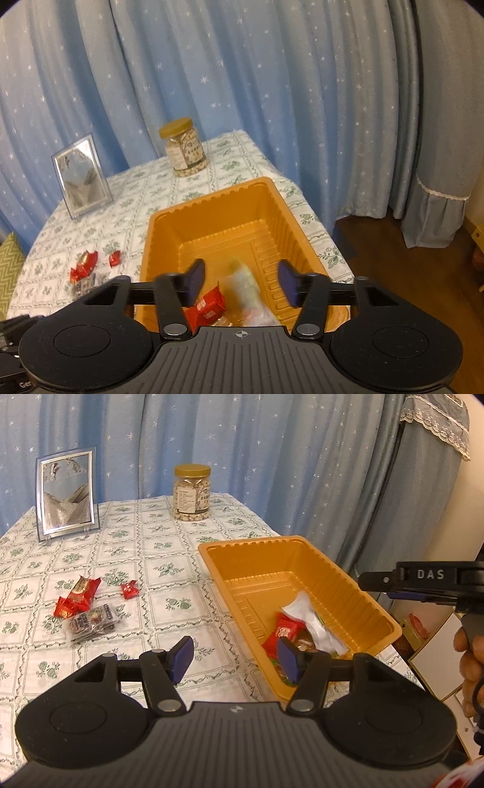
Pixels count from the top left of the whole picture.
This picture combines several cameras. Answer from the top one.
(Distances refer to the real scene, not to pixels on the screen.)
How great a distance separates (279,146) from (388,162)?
61.2 cm

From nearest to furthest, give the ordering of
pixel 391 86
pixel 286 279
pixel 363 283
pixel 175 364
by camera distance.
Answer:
1. pixel 175 364
2. pixel 363 283
3. pixel 286 279
4. pixel 391 86

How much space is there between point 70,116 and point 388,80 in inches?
53.41

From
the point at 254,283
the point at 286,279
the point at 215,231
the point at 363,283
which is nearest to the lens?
the point at 363,283

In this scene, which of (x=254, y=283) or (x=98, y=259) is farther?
(x=98, y=259)

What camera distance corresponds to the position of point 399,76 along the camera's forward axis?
733 millimetres

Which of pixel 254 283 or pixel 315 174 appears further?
pixel 315 174

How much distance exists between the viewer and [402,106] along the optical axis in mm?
817

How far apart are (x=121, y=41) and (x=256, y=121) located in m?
0.619

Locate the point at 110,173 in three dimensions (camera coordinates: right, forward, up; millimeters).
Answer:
(-536, 812, 152)

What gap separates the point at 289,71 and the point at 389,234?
1054 mm

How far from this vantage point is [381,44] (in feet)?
2.122

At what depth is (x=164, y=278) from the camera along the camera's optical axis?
0.300ft

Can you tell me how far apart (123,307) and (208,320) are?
0.681ft

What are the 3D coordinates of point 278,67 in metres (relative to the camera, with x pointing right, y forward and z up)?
(0.144, 0.745, 0.548)

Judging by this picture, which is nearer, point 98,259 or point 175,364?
point 175,364

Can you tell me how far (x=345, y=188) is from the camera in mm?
1194

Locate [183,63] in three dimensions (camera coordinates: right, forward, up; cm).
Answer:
(-20.2, 65.2, 50.6)

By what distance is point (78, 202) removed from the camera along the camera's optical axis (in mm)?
556

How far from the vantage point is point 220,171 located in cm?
55.8

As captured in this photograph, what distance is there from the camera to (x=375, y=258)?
105.9cm

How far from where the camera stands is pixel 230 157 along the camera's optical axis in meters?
0.603

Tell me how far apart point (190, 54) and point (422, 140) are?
1074mm
